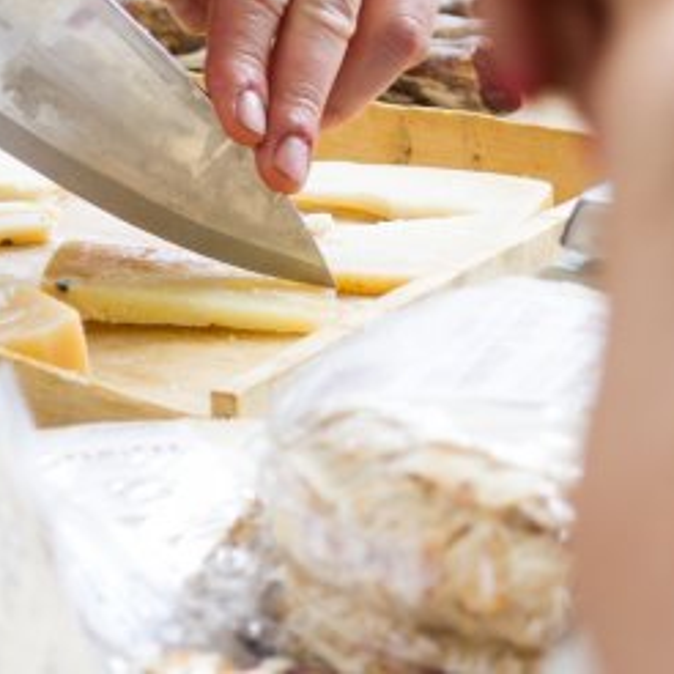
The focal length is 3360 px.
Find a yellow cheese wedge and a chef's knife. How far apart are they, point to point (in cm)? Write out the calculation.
Yellow cheese wedge: at (179, 291), depth ≈ 130.2 cm
Chef's knife: at (1, 6), depth ≈ 130.2 cm
Difference in the image plane ≈ 13.0 cm
Depth difference = 130.2 − 130.2 = 0.0 cm
Distance = √(difference in the image plane² + depth difference²) = √(13.0² + 0.0²) = 13.0 cm
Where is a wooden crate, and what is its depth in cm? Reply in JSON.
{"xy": [267, 357], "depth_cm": 127.5}
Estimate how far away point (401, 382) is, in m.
0.979
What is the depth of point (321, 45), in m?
1.312
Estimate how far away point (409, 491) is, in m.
0.944
